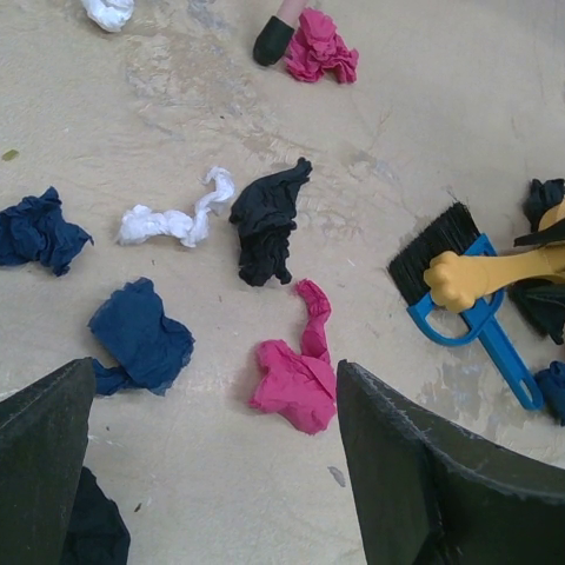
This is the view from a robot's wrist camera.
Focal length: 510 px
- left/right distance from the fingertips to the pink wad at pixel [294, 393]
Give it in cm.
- 3.5 cm right, roughly.
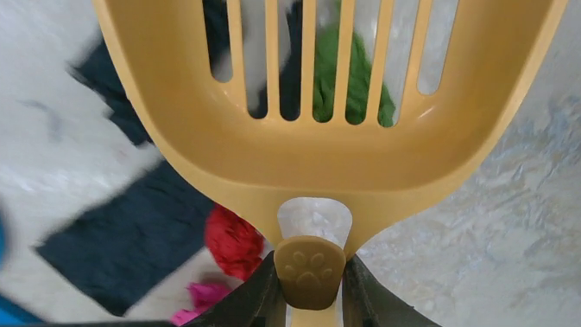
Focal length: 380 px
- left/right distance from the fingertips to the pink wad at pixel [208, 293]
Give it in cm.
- 6.0 cm left, roughly.
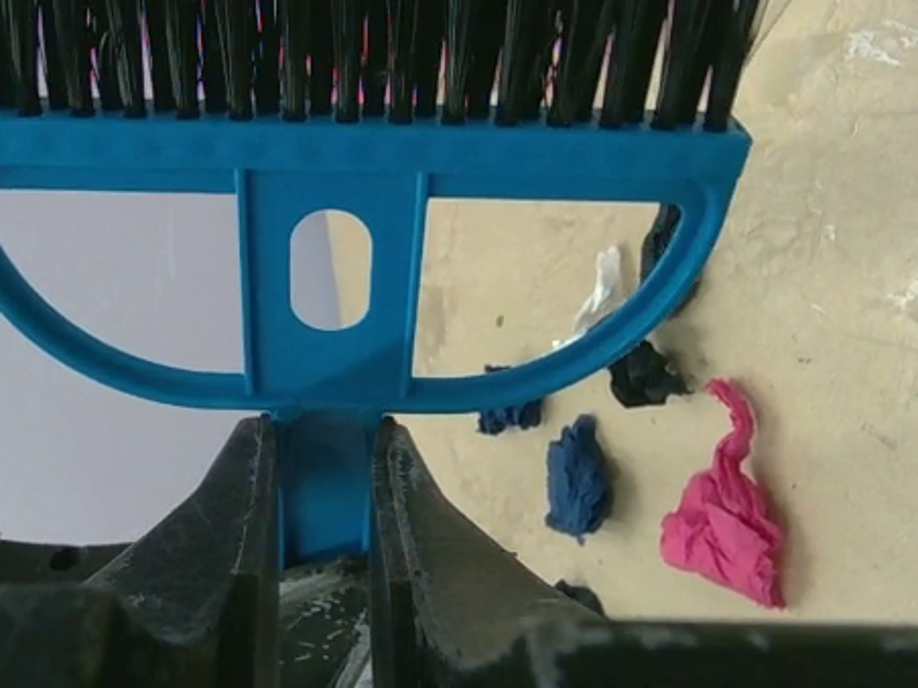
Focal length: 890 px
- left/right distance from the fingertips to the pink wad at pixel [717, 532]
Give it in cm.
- 14.2 cm right, roughly.
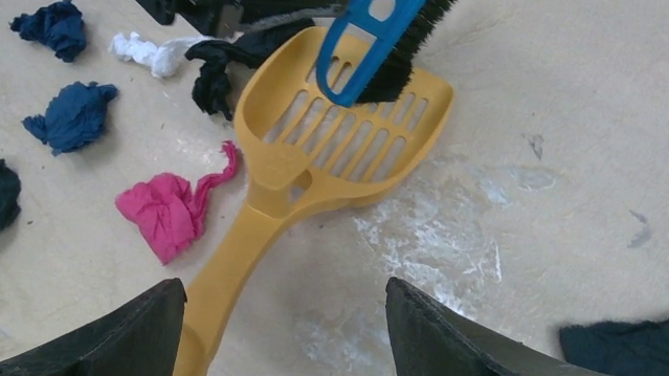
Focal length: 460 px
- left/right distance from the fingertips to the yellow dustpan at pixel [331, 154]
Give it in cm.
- 2.9 cm right, roughly.
